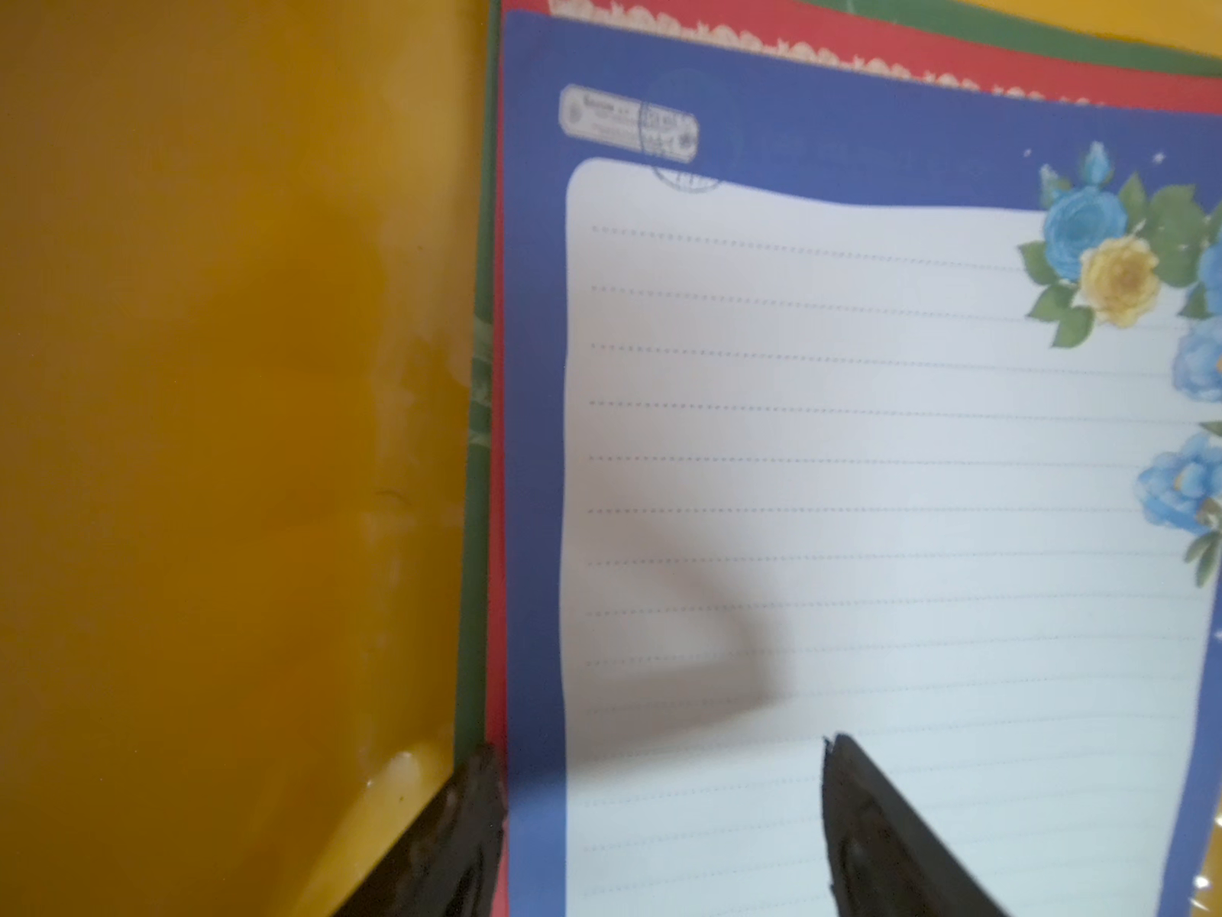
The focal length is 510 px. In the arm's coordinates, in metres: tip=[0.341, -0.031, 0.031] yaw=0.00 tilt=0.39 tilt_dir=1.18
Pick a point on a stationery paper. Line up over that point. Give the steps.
Stationery paper: at (816, 635)
Spot straight below the gripper: (658, 735)
Offset right in the picture ≈ 0.032 m
Offset up in the picture ≈ 0.018 m
Picture right, in the arm's axes = (cos(yaw), sin(yaw)) = (cos(0.00), sin(0.00)) = (1.000, 0.000)
Picture up, in the arm's axes = (-sin(yaw), cos(yaw)) = (0.000, 1.000)
Move = offset right × picture right + offset up × picture up = 0.032 × (1.000, 0.000) + 0.018 × (0.000, 1.000) = (0.032, 0.018) m
Goal = tip + move = (0.341, -0.031) + (0.032, 0.018) = (0.373, -0.013) m
Length of the move = √(0.032² + 0.018²) = 0.037 m
Already lined up (within 0.02 m)? 0.037 ≥ 0.02, so no
